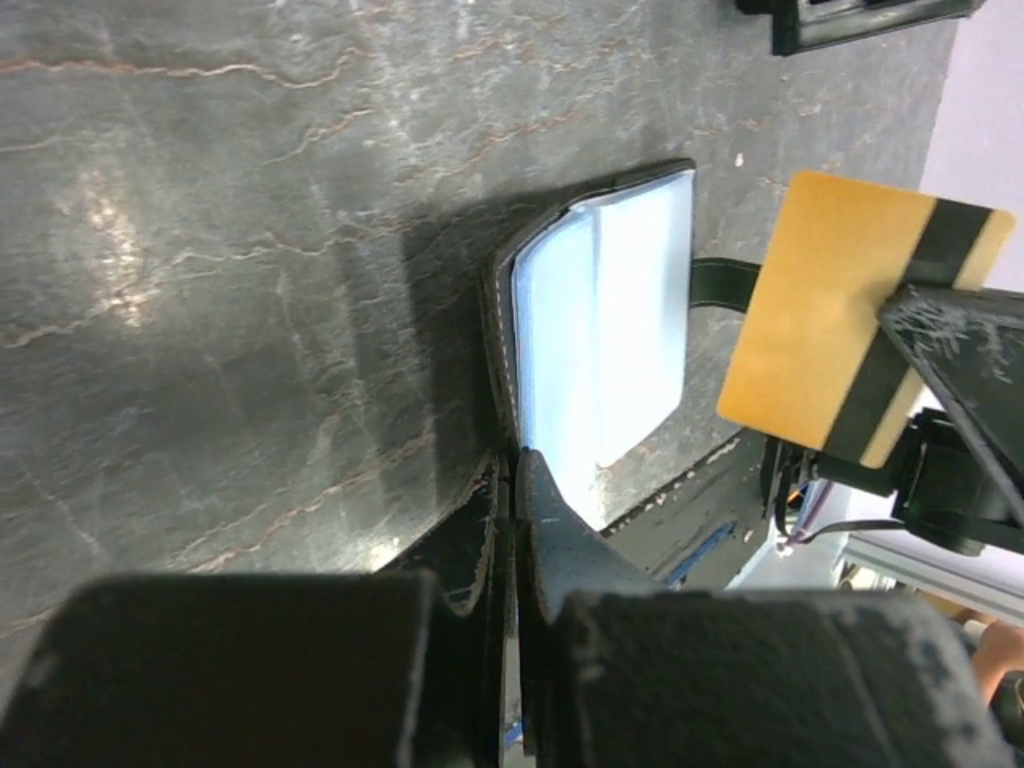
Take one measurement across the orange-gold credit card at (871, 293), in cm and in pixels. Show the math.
Real size: about 8.0 cm
Opposite edges: (820, 448), (905, 191)
Size in the image = sqrt((905 - 820)^2 + (448 - 191)^2) = 271 px
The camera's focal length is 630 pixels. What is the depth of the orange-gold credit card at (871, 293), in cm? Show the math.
Depth = focal length * real size / size in the image = 630 * 8.0 / 271 = 18.6 cm
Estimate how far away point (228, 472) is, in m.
0.128
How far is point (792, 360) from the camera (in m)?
0.191
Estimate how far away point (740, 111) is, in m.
0.267
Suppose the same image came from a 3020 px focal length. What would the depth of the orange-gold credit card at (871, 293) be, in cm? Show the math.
Depth = focal length * real size / size in the image = 3020 * 8.0 / 271 = 89.2 cm
